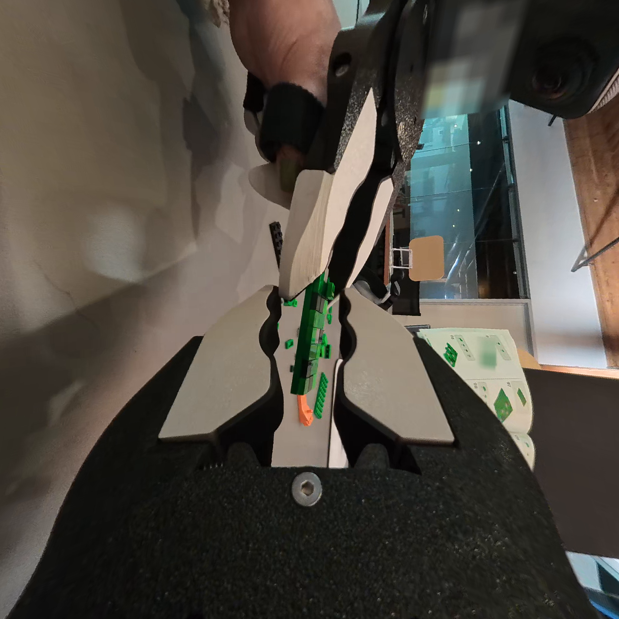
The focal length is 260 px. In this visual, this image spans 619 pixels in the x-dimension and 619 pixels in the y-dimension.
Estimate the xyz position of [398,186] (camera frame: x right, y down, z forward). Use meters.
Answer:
(0.060, -0.083, 0.174)

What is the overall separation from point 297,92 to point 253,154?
0.13m

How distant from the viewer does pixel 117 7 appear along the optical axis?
11.5cm

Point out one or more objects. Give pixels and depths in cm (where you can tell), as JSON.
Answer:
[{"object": "panel", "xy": [306, 351], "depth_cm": 12.1}, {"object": "instruction booklet", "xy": [486, 368]}]

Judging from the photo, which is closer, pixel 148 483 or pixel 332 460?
pixel 148 483

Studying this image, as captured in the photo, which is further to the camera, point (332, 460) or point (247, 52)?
point (332, 460)

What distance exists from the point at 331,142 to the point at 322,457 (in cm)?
44.6

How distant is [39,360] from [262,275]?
0.16 meters

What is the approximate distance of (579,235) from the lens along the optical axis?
3415mm

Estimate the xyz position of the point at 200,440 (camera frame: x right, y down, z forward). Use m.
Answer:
(-0.026, 0.031, 0.062)

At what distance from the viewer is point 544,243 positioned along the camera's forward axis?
3.55 meters

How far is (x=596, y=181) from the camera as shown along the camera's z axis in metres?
3.47

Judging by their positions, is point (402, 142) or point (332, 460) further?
point (332, 460)

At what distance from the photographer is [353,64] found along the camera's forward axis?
93 mm

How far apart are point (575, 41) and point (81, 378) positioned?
231 mm

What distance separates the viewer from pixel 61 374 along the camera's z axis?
98 mm

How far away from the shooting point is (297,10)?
0.12 meters

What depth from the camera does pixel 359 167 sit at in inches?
4.65
